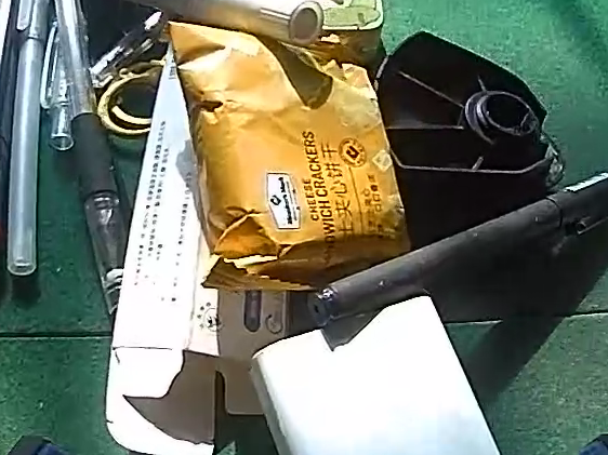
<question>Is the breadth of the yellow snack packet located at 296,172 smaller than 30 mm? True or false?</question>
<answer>False.</answer>
